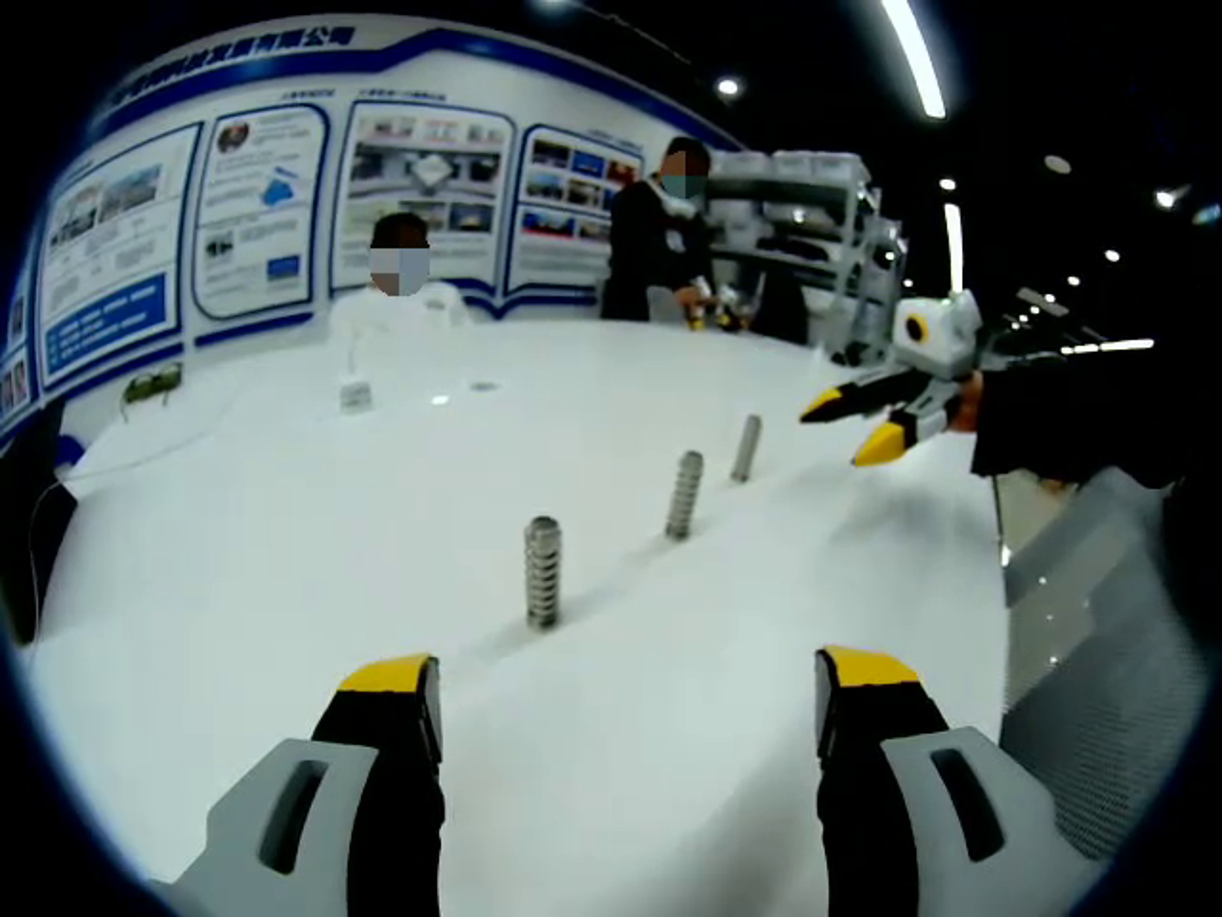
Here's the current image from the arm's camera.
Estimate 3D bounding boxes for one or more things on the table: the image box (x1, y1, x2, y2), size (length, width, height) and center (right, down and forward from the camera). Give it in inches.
silver metal spring: [525, 516, 561, 629], [0.6, 0.3, 2.3], [-1.2, 2.1, 6.6] in

